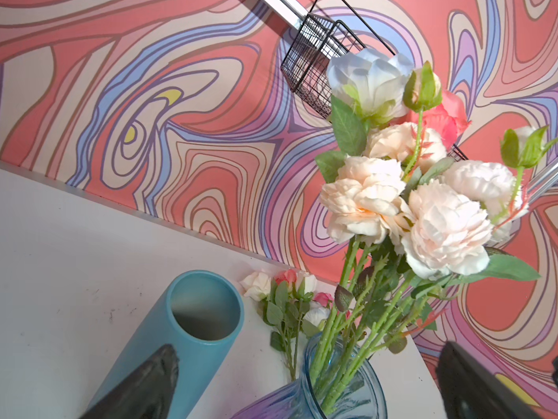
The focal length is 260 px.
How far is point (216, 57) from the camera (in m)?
0.460
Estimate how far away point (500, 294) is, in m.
0.748
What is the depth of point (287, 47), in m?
0.476
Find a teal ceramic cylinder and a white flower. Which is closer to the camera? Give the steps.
Teal ceramic cylinder: at (188, 299), depth ≈ 25.8 cm
White flower: at (443, 244), depth ≈ 17.8 cm
Depths: 17.8 < 25.8
Closer: white flower
